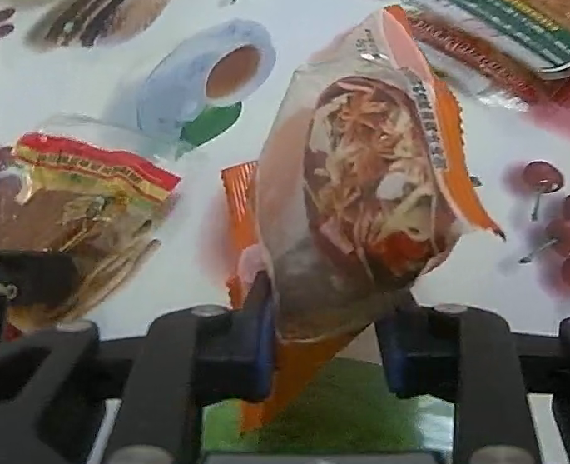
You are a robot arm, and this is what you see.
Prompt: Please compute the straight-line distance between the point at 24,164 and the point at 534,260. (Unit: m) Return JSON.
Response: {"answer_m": 0.239}

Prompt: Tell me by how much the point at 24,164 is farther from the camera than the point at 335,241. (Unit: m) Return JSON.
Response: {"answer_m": 0.185}

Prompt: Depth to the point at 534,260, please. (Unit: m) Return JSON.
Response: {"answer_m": 0.218}

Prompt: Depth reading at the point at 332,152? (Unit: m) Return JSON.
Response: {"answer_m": 0.109}

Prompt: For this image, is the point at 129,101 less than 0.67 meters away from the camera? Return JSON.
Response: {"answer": true}

